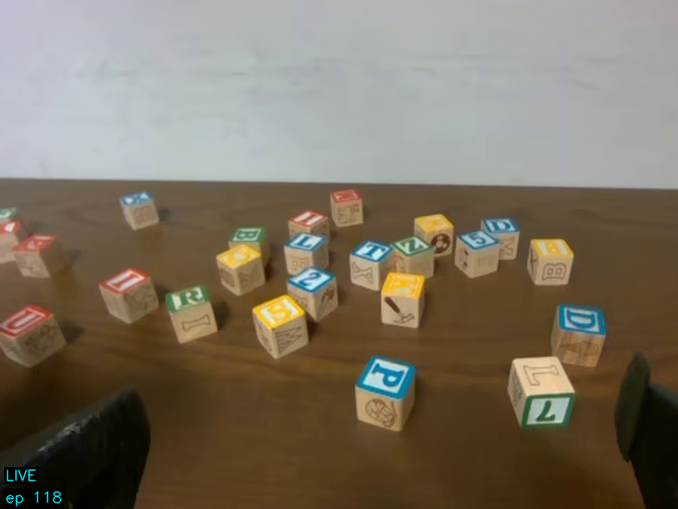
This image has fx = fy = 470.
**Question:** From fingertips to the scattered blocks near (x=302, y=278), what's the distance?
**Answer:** 0.295 m

